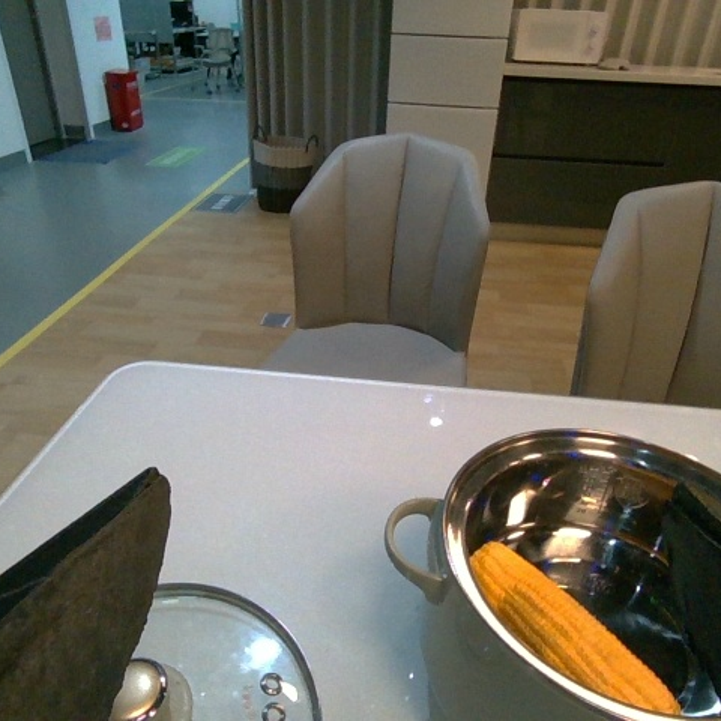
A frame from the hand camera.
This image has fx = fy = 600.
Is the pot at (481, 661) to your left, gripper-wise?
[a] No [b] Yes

[a] No

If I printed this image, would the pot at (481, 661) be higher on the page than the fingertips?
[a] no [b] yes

[a] no

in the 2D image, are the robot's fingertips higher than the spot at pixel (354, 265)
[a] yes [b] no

[b] no

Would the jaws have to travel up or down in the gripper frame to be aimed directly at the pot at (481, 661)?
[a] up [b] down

[b] down

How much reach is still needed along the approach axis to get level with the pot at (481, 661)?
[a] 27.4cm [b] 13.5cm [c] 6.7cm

[b] 13.5cm

